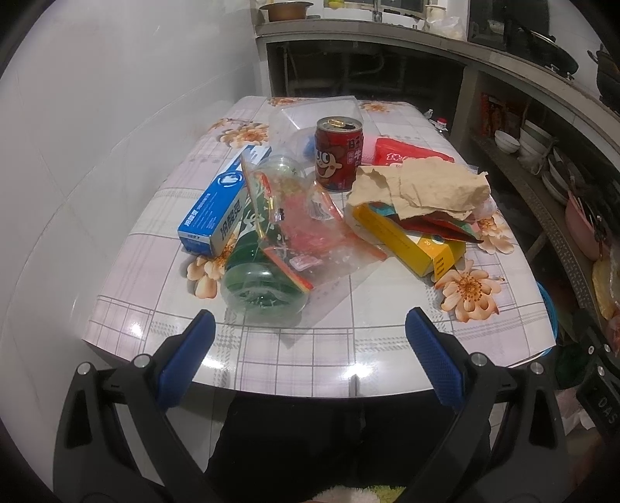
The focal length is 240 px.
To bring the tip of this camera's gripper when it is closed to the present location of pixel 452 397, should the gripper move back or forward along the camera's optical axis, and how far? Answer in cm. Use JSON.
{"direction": "back", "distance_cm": 7.2}

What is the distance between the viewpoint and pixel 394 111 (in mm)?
568

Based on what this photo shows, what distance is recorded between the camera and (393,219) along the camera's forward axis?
8.88 inches

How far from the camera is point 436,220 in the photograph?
213 mm

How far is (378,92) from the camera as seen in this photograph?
1.212 meters

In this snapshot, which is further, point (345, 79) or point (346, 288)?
point (345, 79)

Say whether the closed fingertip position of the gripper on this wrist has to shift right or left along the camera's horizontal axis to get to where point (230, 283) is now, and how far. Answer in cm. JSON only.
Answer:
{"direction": "left", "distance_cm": 5.9}

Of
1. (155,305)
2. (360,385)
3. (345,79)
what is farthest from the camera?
(345,79)

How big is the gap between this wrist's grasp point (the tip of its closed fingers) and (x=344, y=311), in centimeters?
9.1

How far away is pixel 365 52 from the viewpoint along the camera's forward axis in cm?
90.5

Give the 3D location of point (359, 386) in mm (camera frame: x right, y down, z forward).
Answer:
(39, 113, 167)

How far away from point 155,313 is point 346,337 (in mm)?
190

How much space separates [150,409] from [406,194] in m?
0.248

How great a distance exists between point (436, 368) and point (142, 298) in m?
0.268

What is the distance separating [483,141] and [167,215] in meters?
1.170

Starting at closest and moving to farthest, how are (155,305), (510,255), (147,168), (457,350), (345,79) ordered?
(457,350) → (155,305) → (510,255) → (147,168) → (345,79)

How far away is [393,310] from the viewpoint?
20.9 centimetres

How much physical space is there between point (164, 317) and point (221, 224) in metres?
0.117

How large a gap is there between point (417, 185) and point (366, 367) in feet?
0.594

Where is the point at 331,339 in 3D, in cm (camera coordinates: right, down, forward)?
(1.8, 8.0, 19.5)

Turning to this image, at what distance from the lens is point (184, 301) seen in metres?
0.213

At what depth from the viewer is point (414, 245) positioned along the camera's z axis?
223mm

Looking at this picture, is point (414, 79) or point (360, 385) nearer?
point (360, 385)

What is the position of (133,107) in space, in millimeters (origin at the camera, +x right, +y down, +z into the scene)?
(-281, -221, 247)

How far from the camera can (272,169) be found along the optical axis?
246mm

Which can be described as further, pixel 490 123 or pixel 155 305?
pixel 490 123

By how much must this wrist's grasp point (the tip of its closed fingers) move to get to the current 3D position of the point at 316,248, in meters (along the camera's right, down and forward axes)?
(0.005, -0.033, 0.067)
